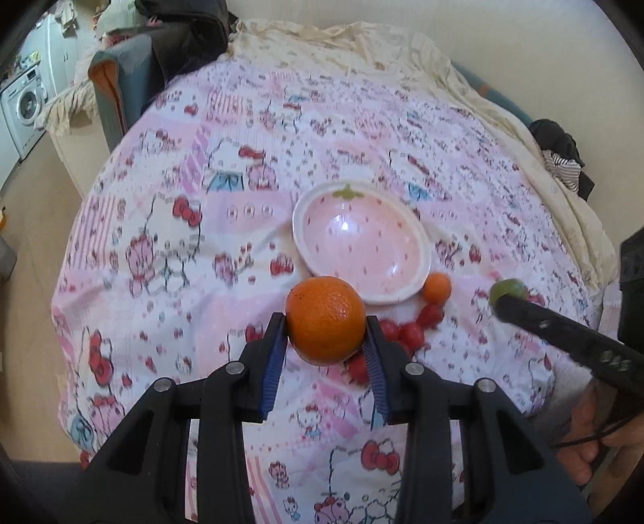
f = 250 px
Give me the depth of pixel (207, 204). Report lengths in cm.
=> 28.1 cm.
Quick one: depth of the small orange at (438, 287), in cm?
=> 28.8 cm.
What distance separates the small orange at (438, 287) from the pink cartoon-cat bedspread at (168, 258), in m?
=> 0.327 m.
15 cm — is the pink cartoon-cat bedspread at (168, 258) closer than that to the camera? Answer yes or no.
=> No.
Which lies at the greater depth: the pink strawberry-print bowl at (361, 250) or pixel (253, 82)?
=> Pixel (253, 82).
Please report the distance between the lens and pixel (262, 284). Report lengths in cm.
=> 26.1 cm.
